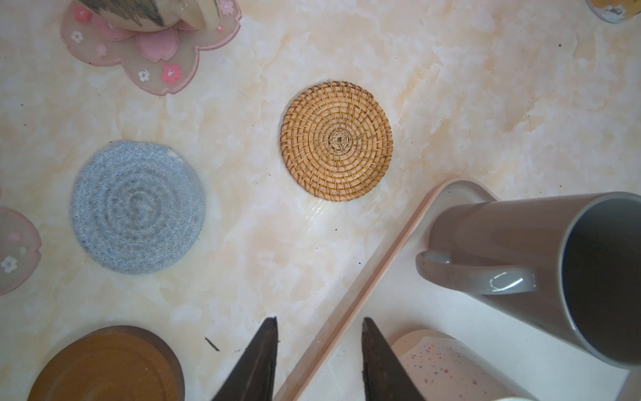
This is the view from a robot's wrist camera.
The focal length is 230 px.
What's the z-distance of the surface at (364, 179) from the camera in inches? Roughly 8.7 inches.
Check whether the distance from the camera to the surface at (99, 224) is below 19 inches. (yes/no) Yes.
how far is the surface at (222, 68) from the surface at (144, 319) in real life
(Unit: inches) Roughly 8.6 inches.
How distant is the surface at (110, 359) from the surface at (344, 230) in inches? Roughly 8.4 inches.
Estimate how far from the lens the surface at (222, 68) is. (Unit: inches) Roughly 8.6 inches.
